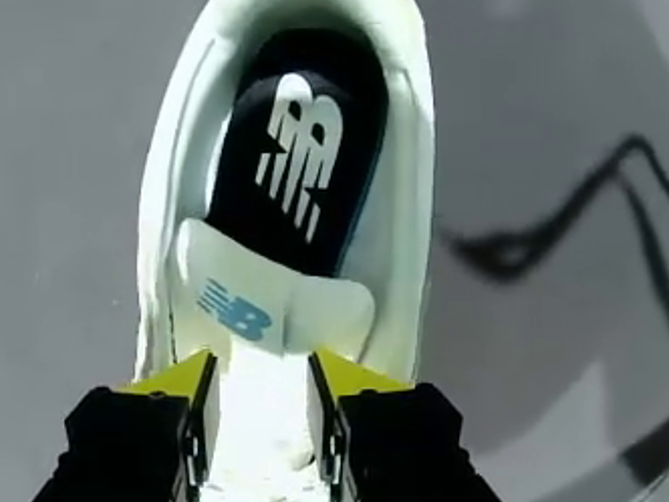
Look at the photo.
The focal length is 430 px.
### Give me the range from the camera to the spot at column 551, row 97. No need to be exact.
Its depth is about 20cm.

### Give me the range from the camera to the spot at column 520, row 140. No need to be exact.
Its depth is about 20cm.

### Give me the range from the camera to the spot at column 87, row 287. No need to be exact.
Its depth is about 20cm.

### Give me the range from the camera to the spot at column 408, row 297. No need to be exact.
Its depth is about 12cm.

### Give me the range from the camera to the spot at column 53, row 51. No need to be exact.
Its depth is about 17cm.

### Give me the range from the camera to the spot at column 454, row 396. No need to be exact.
Its depth is about 24cm.

